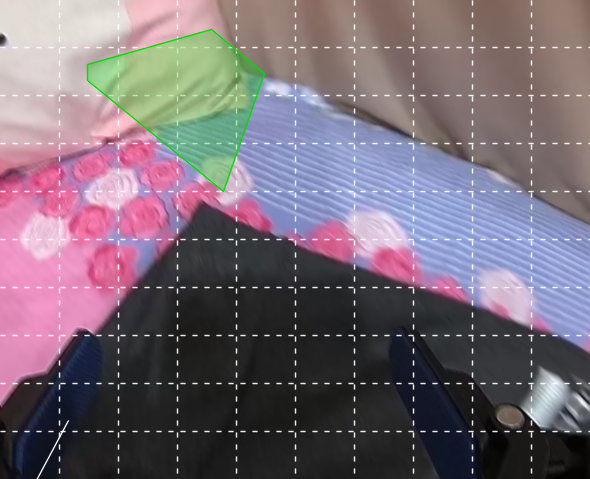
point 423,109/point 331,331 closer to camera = point 331,331
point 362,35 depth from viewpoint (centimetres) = 24.5
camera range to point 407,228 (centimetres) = 25.3
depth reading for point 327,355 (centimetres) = 18.4
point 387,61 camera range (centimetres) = 25.4
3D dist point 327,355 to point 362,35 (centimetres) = 20.1
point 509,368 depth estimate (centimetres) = 17.9
